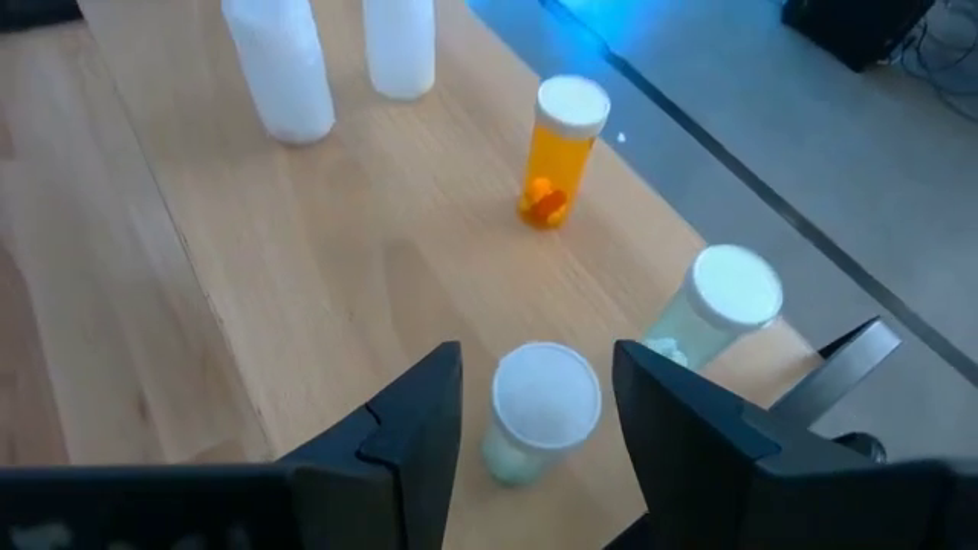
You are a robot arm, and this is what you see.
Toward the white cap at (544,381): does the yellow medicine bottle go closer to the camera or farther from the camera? Closer.
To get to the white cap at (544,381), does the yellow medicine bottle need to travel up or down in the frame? Down.
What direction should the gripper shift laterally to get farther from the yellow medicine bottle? Left.
